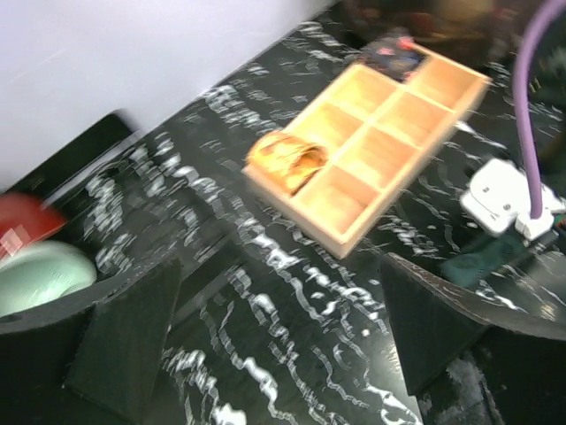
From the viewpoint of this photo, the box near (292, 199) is 16.1 inches away.
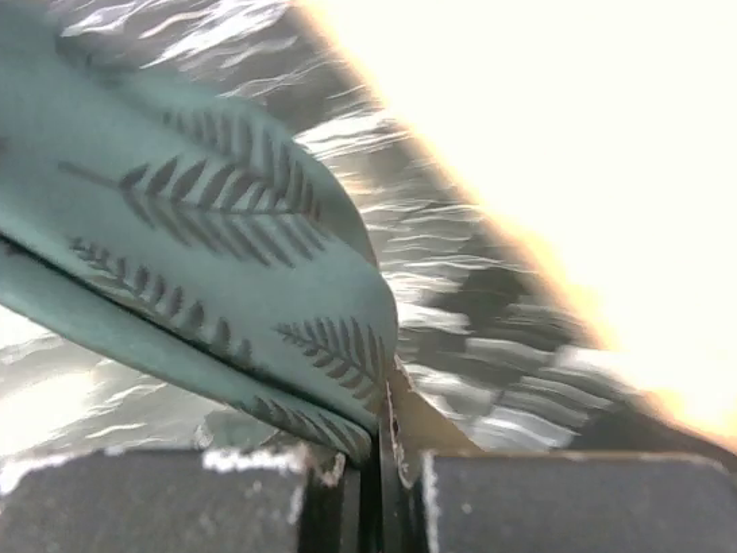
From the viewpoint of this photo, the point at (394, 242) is 11.3 inches away.
